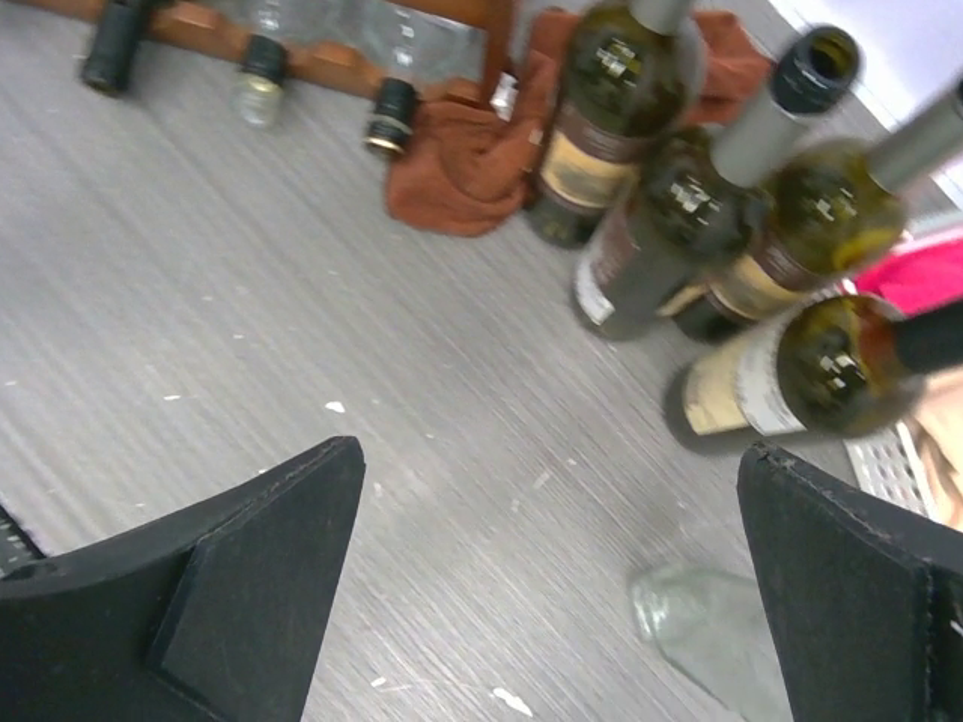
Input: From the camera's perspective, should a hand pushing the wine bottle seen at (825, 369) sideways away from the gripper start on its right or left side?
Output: left
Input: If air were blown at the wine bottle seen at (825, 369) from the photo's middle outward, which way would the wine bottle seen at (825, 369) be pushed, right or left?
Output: right
